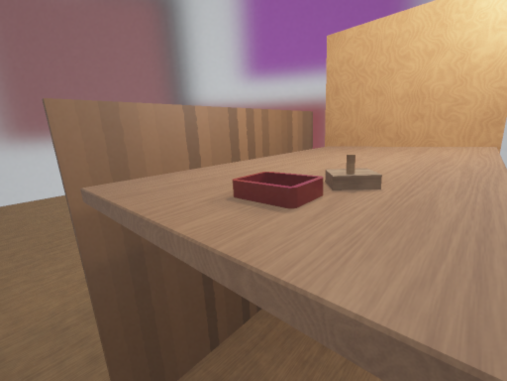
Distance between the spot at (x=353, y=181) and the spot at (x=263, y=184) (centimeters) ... 14
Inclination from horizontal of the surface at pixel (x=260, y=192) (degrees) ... 90
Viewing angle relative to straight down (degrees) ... 76
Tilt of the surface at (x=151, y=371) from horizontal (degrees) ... 90
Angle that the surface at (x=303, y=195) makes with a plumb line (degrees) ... 0
